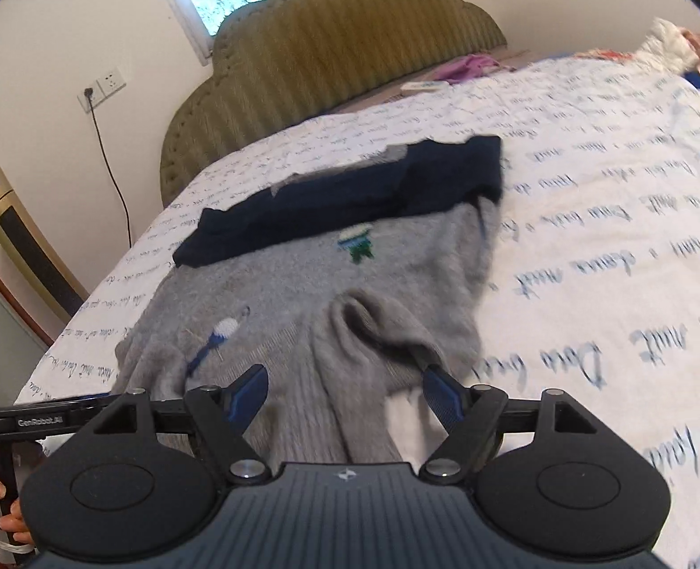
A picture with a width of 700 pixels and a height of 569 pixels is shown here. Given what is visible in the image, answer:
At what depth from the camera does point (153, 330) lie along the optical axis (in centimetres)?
30.6

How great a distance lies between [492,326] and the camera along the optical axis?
177 mm

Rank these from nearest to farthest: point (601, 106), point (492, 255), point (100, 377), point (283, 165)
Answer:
point (492, 255), point (100, 377), point (601, 106), point (283, 165)

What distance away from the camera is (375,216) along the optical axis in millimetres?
304

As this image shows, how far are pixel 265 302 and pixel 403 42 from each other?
1.450 metres

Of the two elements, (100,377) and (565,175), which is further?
(100,377)

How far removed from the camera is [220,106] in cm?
93.6

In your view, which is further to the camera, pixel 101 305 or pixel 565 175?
pixel 101 305

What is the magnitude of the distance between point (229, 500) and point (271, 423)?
4.74 inches

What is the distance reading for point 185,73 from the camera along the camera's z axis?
85.8 centimetres

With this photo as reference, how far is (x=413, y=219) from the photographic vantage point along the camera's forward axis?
11.13 inches

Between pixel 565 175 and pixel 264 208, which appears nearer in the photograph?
pixel 565 175

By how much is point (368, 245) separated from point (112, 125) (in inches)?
41.34

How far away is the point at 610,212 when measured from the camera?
0.649ft

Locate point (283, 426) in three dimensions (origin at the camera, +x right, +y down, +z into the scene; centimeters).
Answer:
(-3.2, 6.8, 14.7)

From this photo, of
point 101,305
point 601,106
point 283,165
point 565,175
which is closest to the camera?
point 565,175

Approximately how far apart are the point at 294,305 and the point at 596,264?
0.719ft

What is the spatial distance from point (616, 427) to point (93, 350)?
521mm

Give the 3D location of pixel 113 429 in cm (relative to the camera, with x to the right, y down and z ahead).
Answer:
(-6.3, 3.8, 6.6)

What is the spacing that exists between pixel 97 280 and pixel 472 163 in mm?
1146

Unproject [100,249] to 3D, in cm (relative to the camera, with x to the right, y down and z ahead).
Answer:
(-83.0, -12.1, 87.8)

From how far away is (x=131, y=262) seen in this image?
0.526 m

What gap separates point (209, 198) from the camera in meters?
0.635
